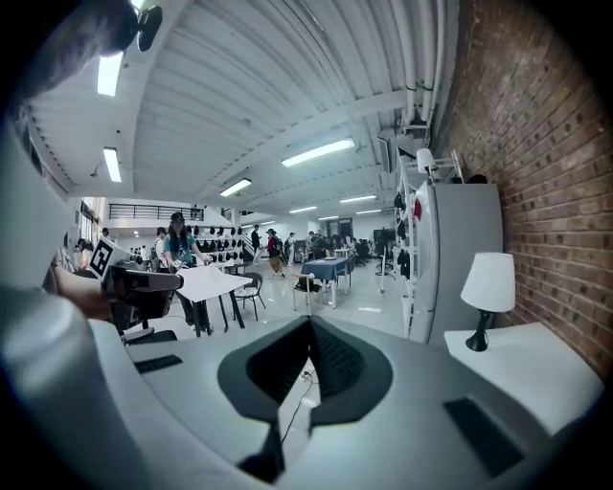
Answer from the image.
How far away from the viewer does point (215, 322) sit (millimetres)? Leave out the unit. 1844
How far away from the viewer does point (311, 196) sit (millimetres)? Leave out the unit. 4877
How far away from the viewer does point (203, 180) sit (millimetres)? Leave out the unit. 3000
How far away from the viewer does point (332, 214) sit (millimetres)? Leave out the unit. 4943
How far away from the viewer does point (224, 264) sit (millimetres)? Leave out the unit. 3557
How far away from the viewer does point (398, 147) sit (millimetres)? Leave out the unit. 1627
